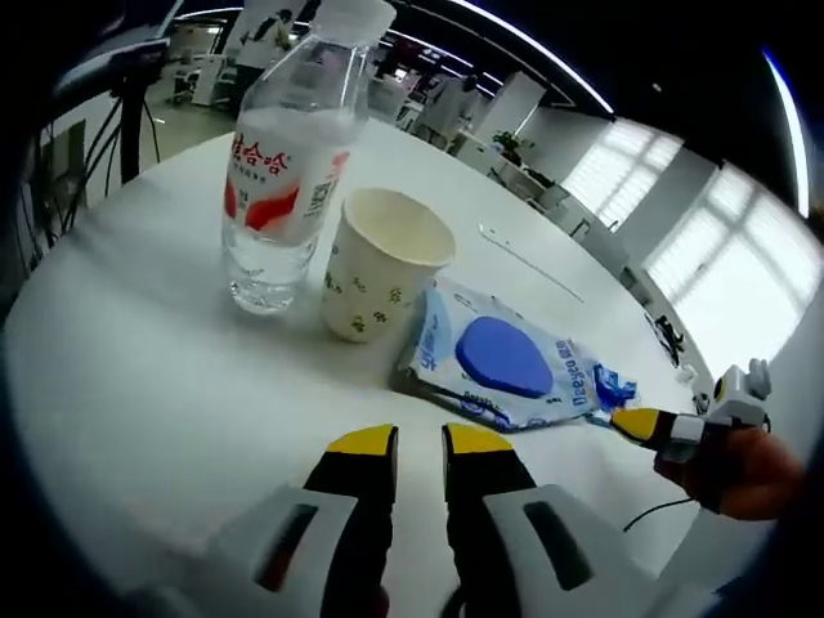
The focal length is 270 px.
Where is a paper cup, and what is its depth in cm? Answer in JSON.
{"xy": [376, 225], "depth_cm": 15.8}
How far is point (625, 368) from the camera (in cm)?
41.2
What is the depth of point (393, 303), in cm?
14.5
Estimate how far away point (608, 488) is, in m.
0.186
